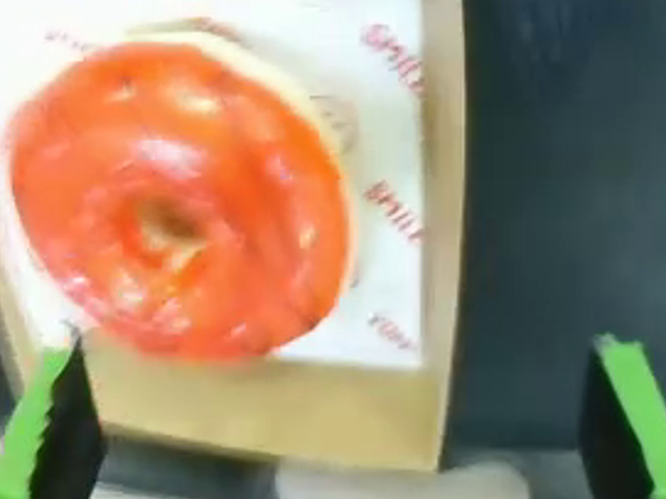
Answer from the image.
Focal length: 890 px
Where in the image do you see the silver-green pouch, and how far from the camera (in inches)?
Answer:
This photo doesn't show any silver-green pouch.
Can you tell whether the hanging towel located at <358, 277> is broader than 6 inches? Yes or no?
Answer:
No hanging towel in view, so I can't say.
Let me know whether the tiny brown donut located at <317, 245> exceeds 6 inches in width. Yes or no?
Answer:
I don't see a tiny brown donut.
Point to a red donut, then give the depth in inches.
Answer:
<180, 202>, 8.5 inches
